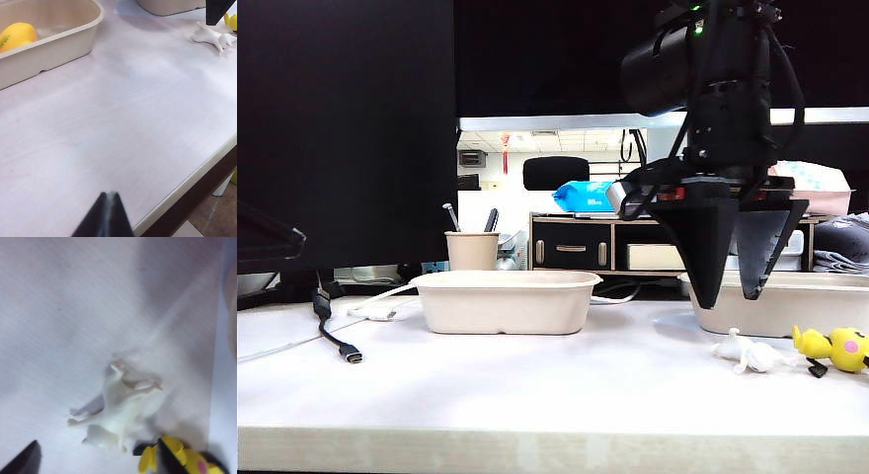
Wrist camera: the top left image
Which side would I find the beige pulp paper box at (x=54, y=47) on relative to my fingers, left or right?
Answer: Left
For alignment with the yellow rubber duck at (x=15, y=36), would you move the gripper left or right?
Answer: Left
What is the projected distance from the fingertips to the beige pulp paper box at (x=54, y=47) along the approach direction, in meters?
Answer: Approx. 0.206 meters
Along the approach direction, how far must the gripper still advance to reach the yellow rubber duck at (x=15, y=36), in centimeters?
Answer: Approx. 22.2 centimeters
